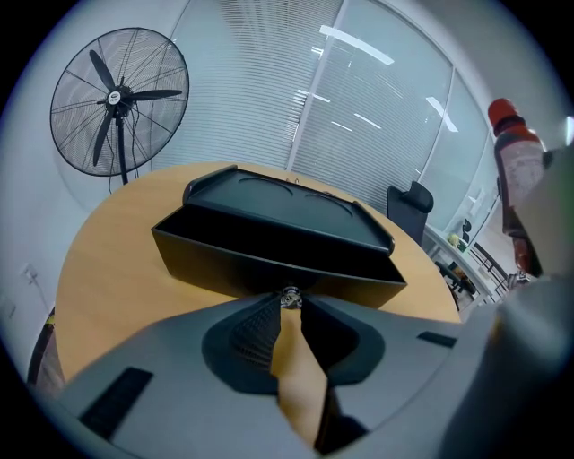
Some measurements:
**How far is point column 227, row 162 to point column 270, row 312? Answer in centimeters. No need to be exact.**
Roughly 70 centimeters

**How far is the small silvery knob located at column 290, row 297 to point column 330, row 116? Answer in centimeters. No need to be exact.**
Roughly 98 centimeters

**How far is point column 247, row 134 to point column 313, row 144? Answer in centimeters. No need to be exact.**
Roughly 42 centimeters

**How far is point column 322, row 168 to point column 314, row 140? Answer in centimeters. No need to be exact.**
Roughly 19 centimeters

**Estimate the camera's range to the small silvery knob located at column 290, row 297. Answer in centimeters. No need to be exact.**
Roughly 10 centimeters

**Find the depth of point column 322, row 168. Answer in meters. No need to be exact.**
Roughly 0.86 meters

